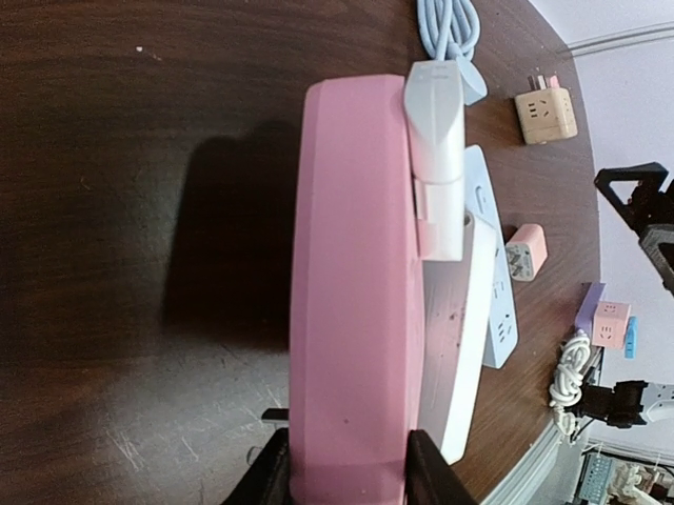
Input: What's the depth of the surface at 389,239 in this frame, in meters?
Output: 0.083 metres
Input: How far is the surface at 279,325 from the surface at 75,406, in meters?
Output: 0.103 metres
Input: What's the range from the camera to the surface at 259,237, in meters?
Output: 0.162 metres
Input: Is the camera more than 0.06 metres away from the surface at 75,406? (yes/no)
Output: Yes
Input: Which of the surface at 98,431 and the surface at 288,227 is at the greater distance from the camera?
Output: The surface at 288,227
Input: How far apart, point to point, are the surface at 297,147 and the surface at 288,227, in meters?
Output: 0.042 metres
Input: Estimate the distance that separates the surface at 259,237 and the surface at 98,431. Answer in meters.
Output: 0.116 metres
